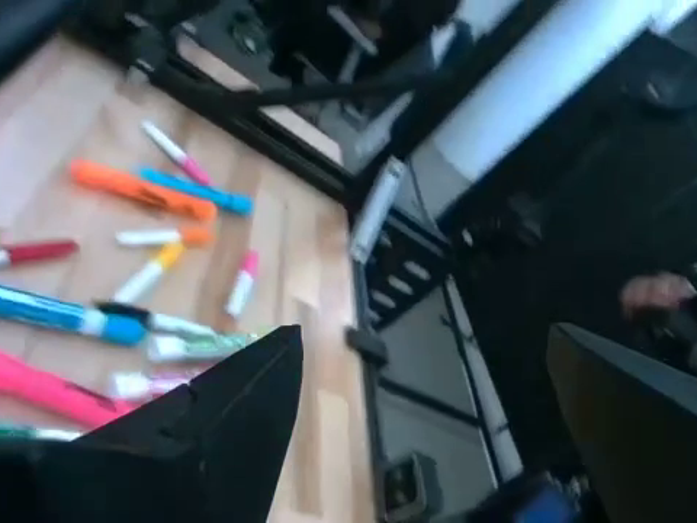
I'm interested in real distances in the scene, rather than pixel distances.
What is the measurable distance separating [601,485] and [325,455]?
0.338 metres

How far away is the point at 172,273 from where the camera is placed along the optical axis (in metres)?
0.410

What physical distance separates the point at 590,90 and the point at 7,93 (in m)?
2.809

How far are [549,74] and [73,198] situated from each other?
3.314m

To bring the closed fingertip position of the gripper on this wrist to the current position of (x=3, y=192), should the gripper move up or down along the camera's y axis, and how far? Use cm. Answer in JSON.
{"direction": "up", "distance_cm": 7.0}

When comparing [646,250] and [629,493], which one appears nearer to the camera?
[629,493]

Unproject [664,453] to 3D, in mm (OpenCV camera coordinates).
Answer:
(47, 29, 66)

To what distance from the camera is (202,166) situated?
0.536 meters

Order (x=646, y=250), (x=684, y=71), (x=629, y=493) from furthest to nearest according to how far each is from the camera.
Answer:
(x=684, y=71)
(x=646, y=250)
(x=629, y=493)

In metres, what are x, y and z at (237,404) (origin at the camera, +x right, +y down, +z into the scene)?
(-0.016, 0.021, 0.071)

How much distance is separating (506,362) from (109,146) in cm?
225.5

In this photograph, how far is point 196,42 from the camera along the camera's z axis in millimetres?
720

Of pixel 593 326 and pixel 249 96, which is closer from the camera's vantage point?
pixel 249 96

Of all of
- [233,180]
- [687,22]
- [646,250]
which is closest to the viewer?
[233,180]

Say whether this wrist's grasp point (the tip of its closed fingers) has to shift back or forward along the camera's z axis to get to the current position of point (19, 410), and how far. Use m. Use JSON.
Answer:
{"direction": "forward", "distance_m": 0.167}

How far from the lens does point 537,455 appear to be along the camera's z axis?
2044mm

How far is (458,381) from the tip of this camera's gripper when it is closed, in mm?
2340

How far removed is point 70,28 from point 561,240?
90.60 inches

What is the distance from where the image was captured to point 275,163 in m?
0.651

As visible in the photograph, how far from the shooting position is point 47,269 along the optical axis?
0.340 m

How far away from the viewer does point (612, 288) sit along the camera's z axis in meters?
2.027

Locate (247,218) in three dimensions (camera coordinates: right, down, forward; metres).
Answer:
(-0.109, -0.047, 0.528)

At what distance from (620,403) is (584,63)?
11.144ft

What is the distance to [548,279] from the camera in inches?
91.64

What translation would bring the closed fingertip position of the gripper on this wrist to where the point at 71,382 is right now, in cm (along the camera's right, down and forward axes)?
(-18.1, 5.1, 18.0)

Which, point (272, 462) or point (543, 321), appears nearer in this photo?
point (272, 462)

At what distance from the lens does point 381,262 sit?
76.8cm
